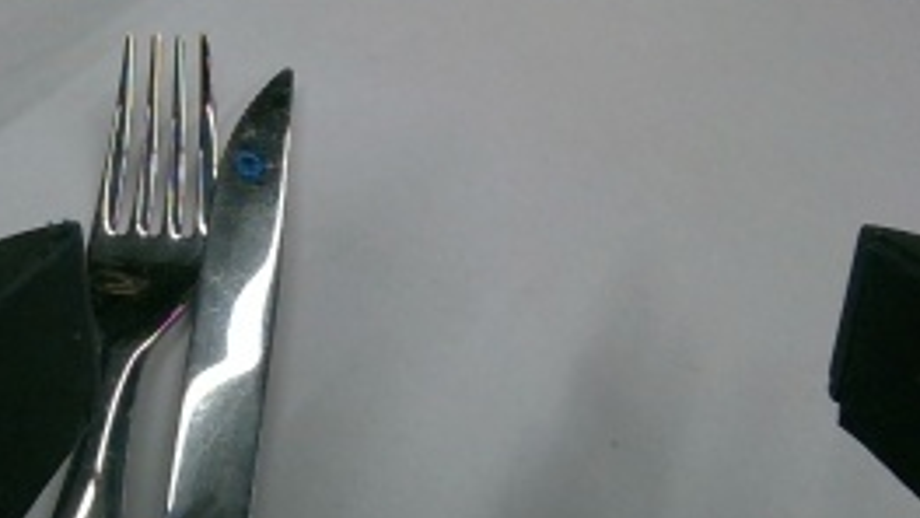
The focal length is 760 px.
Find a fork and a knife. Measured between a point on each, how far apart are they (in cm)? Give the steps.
Fork: pixel (145, 246), depth ≈ 14.7 cm
Knife: pixel (211, 470), depth ≈ 12.0 cm
Difference in the image plane ≈ 3.9 cm
Depth difference = 14.7 - 12.0 = 2.7 cm
Straight-line distance = √(difference in the image plane² + depth difference²) = √(3.9² + 2.7²) = 4.7 cm
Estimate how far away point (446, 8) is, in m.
0.205
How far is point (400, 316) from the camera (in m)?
0.146
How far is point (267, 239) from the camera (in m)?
0.149
